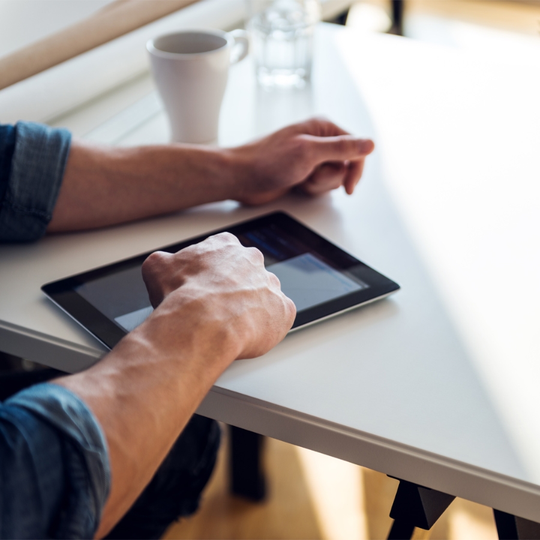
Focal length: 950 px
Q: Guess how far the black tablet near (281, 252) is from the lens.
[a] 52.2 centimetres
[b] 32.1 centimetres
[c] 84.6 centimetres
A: c
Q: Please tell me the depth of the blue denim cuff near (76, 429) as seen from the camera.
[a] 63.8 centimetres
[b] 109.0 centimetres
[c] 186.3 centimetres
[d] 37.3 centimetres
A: a
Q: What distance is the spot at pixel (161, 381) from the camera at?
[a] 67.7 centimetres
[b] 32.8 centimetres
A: a
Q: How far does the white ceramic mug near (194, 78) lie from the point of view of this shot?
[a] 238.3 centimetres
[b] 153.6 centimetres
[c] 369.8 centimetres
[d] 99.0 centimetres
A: d
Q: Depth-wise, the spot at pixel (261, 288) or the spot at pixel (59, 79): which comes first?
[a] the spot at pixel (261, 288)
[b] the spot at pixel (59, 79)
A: a
